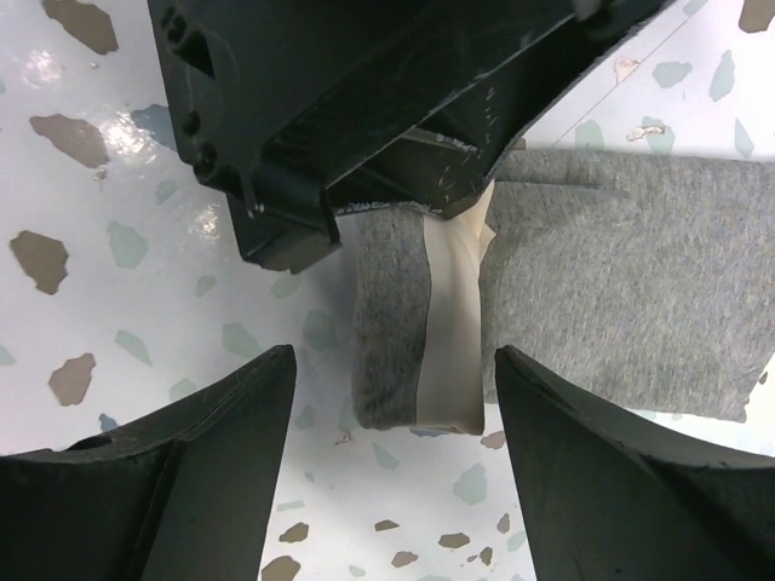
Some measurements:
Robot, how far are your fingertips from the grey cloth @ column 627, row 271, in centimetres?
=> Approximately 9 centimetres.
